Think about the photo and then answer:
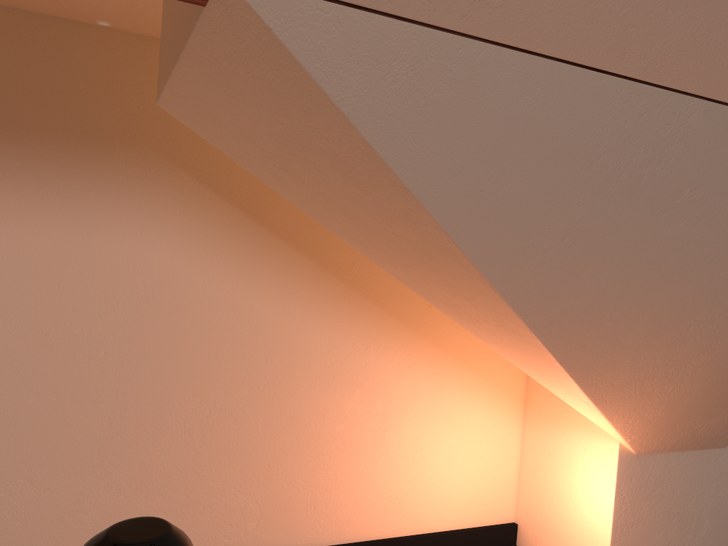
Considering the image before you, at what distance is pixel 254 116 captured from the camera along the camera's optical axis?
1308 mm

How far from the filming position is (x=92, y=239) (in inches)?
80.8

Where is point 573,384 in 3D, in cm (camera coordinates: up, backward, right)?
(-26, -191, 64)

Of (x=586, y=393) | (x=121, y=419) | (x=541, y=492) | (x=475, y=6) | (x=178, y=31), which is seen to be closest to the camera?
(x=475, y=6)

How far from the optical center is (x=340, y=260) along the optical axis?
2.42 meters

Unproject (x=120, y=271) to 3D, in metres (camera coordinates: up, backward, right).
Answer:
(0.09, -2.09, -0.81)

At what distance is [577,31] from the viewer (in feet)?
3.54

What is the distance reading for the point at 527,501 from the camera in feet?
9.19

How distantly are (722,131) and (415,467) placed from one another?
1.75 metres

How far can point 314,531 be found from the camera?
2.47 meters

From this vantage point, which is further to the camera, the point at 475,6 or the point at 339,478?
the point at 339,478

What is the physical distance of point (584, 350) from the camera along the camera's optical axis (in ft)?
5.85

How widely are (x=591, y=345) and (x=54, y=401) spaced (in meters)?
1.68

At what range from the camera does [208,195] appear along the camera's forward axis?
220 centimetres

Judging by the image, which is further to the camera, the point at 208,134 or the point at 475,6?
the point at 208,134

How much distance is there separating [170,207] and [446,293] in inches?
40.2

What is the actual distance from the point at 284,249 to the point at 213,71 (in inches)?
44.9

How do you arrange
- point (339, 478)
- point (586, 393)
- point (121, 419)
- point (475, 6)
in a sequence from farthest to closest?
point (339, 478) → point (121, 419) → point (586, 393) → point (475, 6)

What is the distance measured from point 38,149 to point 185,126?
464 millimetres

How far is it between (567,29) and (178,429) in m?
1.77

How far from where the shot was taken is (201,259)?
220cm

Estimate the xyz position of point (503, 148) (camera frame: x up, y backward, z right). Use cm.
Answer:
(29, -122, 27)

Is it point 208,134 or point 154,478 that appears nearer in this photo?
point 208,134
